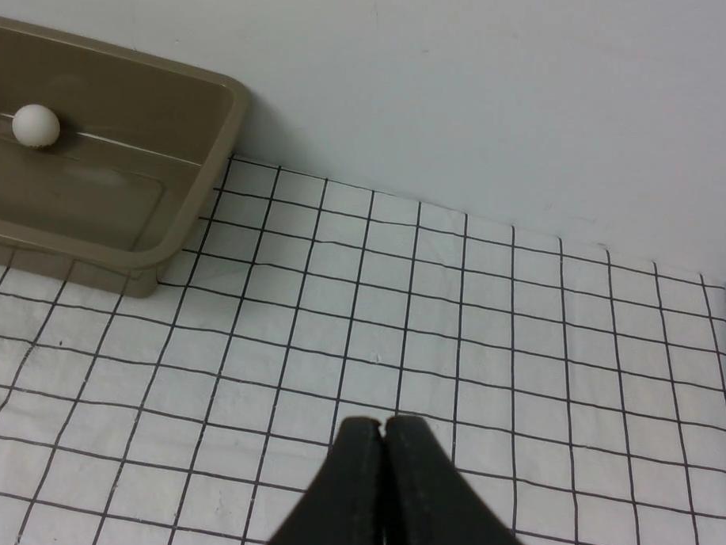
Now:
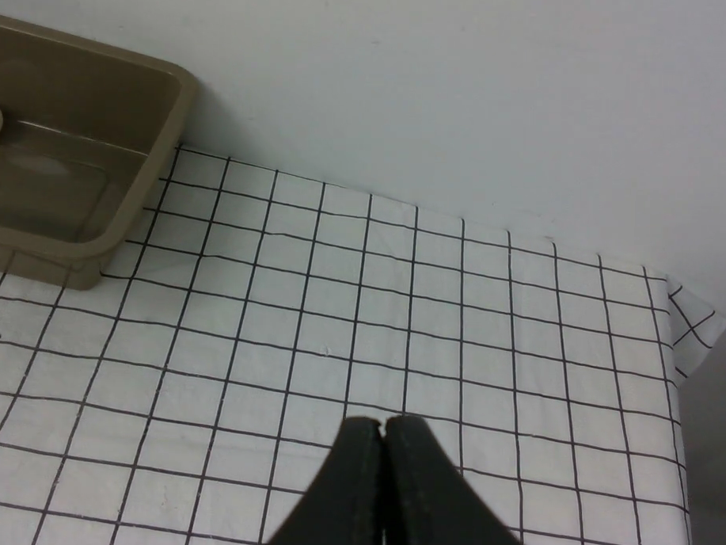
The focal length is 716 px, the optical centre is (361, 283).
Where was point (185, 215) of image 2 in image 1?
[238, 223]
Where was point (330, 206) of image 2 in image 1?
[379, 214]
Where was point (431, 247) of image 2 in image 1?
[481, 255]
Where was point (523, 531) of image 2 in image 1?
[579, 544]
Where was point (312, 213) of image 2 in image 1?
[361, 221]
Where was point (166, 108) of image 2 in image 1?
[219, 119]
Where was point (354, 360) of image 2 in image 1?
[404, 368]
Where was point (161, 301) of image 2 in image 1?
[215, 308]
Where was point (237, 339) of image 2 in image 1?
[288, 346]
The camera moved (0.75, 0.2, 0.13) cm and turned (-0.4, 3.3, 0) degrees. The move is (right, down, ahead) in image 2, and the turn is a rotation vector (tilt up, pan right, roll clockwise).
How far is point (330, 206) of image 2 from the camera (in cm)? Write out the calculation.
Match in image 1: (379, 214)
Lens distortion: small
Without the rotation = (379, 214) rotated by (0.4, -3.3, 0) degrees = (338, 209)
Disparity in x = 338 - 330 = 8 px, too small to triangulate
Depth ≈ 69.5 cm
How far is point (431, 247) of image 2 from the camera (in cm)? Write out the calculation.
Match in image 1: (481, 255)
Lens distortion: small
Without the rotation = (481, 255) rotated by (0.4, -3.3, 0) degrees = (439, 250)
Disparity in x = 439 - 431 = 8 px, too small to triangulate
Depth ≈ 68.9 cm
